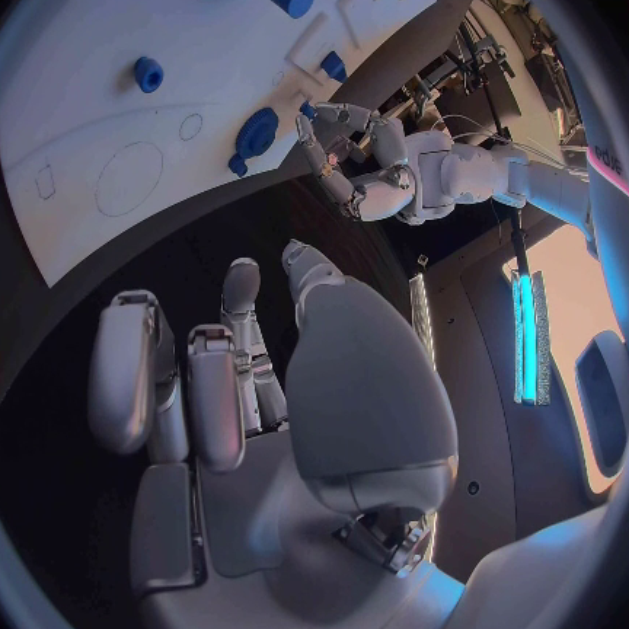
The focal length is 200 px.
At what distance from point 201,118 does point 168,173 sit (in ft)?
0.18

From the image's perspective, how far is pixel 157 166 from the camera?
4.58 inches

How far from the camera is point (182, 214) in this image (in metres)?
0.23

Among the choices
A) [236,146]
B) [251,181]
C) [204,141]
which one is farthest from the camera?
[251,181]

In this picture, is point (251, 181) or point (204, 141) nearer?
point (204, 141)

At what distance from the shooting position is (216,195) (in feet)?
0.93

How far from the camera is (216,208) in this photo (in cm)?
31.3

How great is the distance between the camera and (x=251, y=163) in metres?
0.26

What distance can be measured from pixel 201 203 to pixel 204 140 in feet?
0.45

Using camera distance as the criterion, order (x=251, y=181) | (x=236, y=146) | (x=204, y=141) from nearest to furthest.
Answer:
(x=204, y=141) < (x=236, y=146) < (x=251, y=181)

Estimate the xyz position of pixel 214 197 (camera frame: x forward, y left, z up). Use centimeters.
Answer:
(28.2, 16.7, 16.1)

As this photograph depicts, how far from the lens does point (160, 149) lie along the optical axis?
0.347 ft

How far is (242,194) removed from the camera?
0.36 metres

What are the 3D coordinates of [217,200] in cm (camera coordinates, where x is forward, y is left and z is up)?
(29.8, 16.9, 16.5)

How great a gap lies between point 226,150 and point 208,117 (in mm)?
63

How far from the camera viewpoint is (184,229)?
260 millimetres

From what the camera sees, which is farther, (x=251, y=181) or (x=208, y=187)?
(x=251, y=181)

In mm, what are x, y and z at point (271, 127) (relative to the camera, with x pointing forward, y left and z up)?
(190, 47, 180)

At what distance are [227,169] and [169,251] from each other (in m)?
0.13

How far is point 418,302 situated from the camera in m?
2.58

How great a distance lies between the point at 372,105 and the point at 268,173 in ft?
1.12

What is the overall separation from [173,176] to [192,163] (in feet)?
0.08
